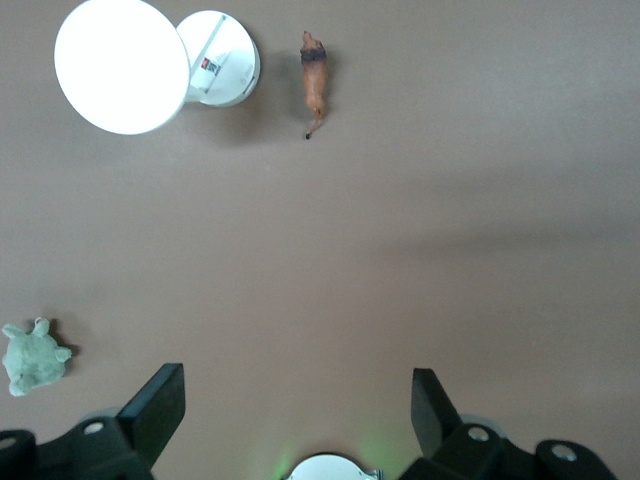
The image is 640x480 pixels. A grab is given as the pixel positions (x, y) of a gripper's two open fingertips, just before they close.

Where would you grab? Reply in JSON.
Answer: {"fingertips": [[287, 67], [340, 54]]}

